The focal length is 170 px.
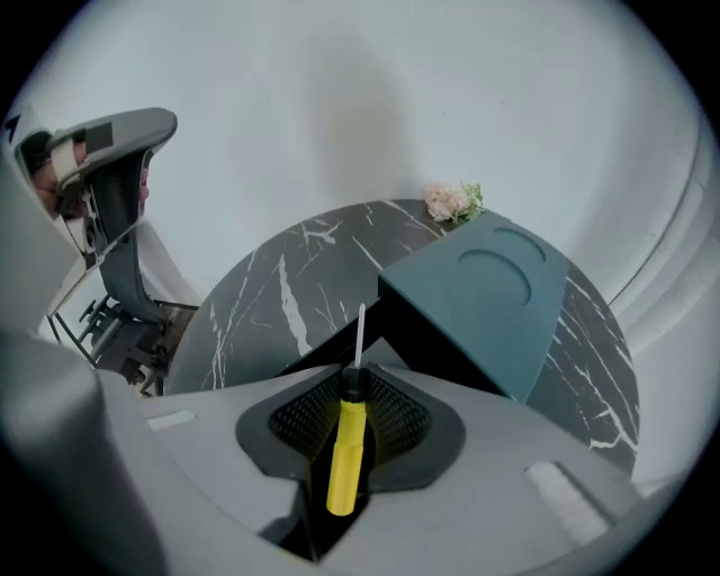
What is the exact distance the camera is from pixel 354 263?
0.862ft

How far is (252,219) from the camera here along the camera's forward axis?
0.508 m

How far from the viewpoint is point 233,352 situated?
0.566 ft

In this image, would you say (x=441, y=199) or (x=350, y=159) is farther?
(x=350, y=159)

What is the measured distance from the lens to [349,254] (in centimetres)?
27.9

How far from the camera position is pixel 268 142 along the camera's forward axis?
332 millimetres

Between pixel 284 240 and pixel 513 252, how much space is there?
0.383 meters

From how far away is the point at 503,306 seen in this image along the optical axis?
0.117m

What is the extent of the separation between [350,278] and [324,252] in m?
0.080

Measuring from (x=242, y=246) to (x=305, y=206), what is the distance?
0.343 metres

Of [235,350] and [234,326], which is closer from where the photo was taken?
[235,350]

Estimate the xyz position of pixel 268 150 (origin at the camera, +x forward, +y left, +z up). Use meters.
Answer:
(0.347, 0.243, 0.356)

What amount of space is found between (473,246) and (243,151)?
1.908ft

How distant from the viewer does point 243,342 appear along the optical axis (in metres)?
0.182

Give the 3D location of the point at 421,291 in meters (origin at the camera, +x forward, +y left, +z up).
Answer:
(0.133, -0.049, -0.006)

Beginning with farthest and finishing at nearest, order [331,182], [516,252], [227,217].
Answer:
1. [227,217]
2. [331,182]
3. [516,252]

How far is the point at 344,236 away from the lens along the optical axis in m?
0.317

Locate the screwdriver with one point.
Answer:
[344, 450]
